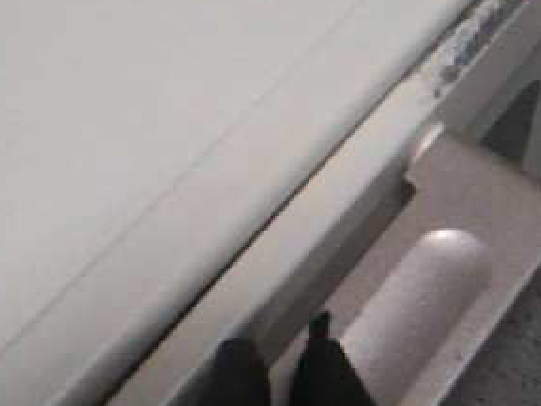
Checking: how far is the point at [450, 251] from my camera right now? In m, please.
0.139 m
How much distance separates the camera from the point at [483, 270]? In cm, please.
13.7 cm
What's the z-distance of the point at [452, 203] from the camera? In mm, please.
144 mm
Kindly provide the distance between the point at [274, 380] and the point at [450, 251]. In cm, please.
4.2 cm
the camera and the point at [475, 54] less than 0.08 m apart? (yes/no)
No
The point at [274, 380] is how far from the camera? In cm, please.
11.0 cm
